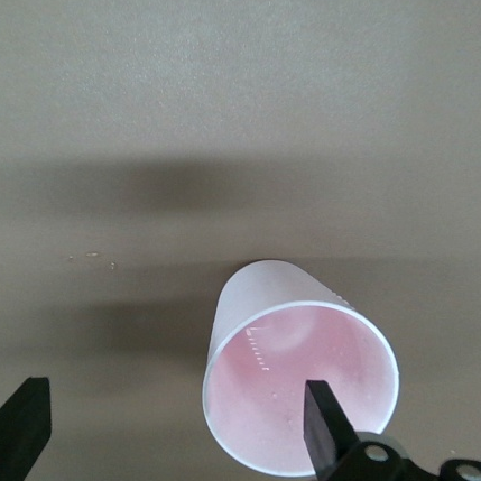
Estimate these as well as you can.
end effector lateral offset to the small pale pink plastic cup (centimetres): right 5.5
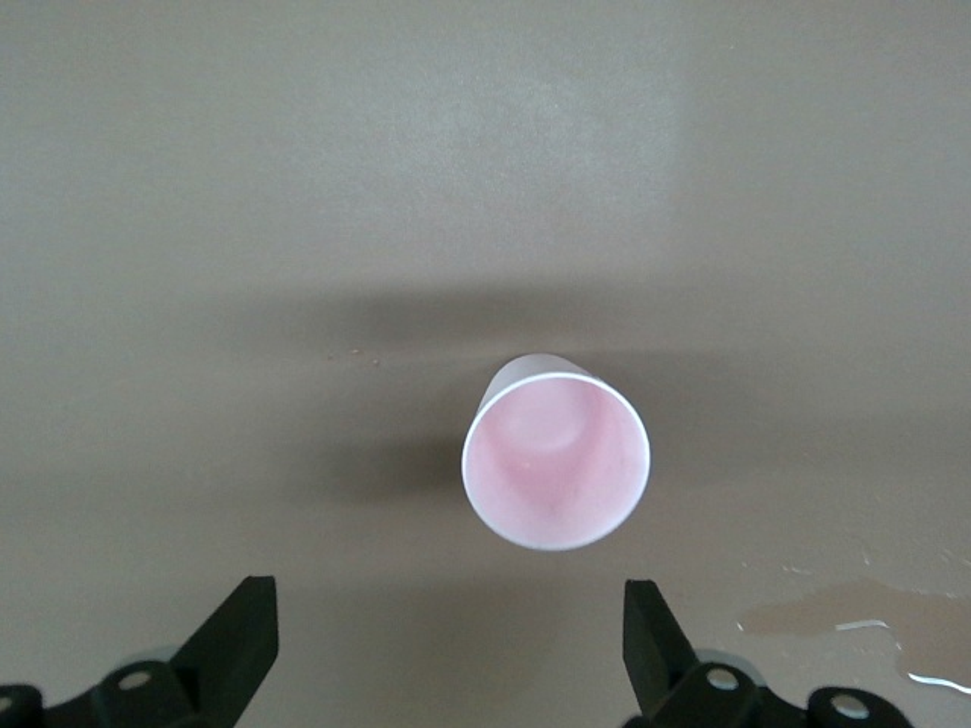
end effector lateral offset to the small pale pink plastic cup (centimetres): right 4.6
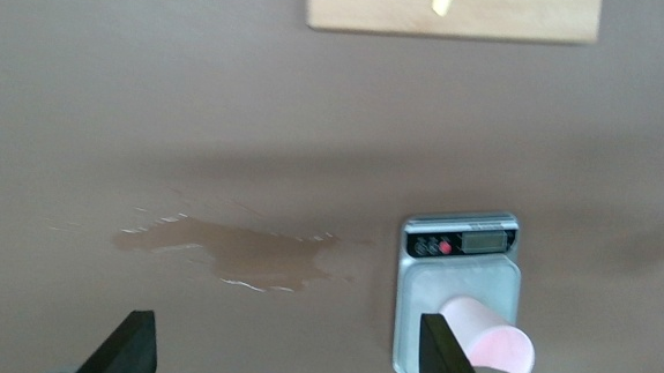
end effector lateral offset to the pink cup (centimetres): right 18.0
